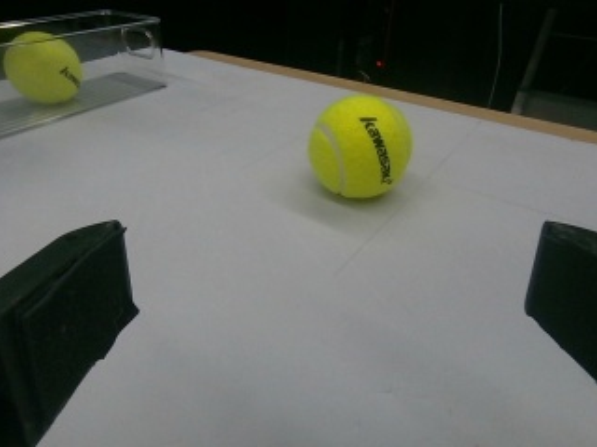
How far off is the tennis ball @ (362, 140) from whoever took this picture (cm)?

The tennis ball @ (362, 140) sits about 23.7 cm away.

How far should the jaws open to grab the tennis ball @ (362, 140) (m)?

0.064 m or so.

